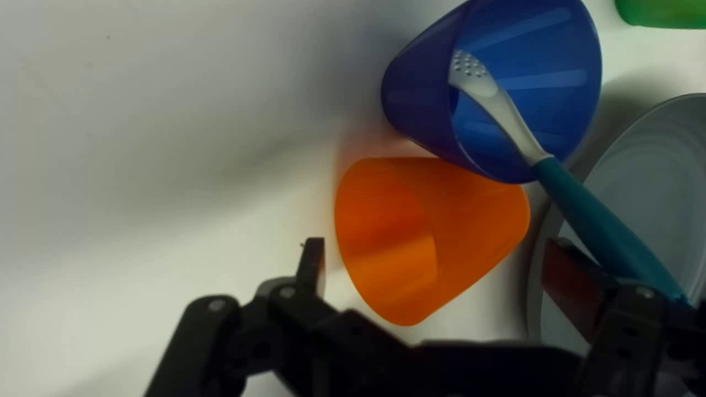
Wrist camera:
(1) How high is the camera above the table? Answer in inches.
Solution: 7.9
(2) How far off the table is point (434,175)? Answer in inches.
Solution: 2.0
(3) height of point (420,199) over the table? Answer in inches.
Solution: 2.4
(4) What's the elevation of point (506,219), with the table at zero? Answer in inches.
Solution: 2.3
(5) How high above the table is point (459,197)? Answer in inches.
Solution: 2.4
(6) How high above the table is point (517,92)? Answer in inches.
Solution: 1.7
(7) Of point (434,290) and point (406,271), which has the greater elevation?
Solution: point (434,290)
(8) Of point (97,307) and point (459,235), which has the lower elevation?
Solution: point (97,307)
